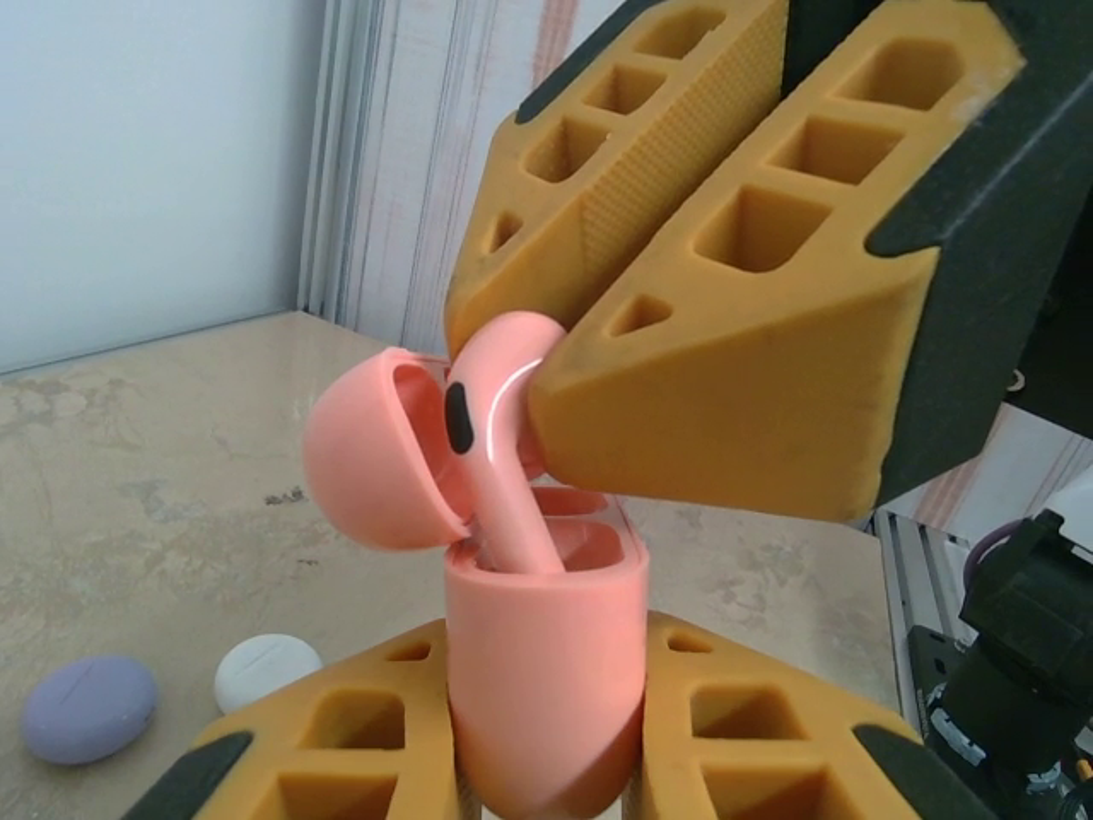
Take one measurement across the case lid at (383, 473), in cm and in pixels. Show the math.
True span ≈ 1.9 cm
Edges: (362, 363), (399, 549)
Span in the image = √((399 - 362)² + (549 - 363)²) = 190 px
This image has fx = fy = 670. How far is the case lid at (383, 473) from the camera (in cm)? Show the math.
Depth = focal length · true span / span in the image = 670 · 1.9 / 190 = 6.7 cm
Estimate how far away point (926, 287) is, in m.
0.057
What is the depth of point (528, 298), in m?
0.081
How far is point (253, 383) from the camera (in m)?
0.631
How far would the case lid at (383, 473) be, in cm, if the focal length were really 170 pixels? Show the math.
Depth = focal length · true span / span in the image = 170 · 1.9 / 190 = 1.7 cm
